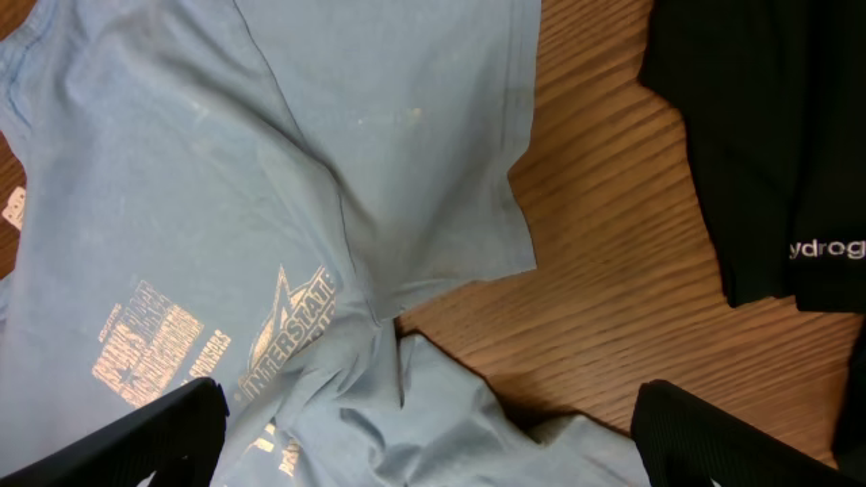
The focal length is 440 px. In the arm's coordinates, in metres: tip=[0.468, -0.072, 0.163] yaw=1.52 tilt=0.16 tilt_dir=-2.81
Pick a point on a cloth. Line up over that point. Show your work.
Cloth: pixel (236, 234)
Where the gripper would land: (447, 221)
Gap right in the picture ≈ -0.131 m
Gap up in the picture ≈ -0.012 m
Picture right, in the arm's axes = (cos(yaw), sin(yaw)) = (cos(1.52), sin(1.52)) = (0.051, 0.999)
Picture up, in the arm's axes = (-sin(yaw), cos(yaw)) = (-0.999, 0.051)
Move = gap right · picture right + gap up · picture up = -0.131 · (0.051, 0.999) + (-0.012) · (-0.999, 0.051) = (0.005, -0.131) m
New position = tip + move = (0.468, -0.072) + (0.005, -0.131) = (0.473, -0.203) m
Length of the move = √(0.005² + (-0.131)²) = 0.131 m
Lined up already (within 0.02 m)? 0.131 ≥ 0.02, so no
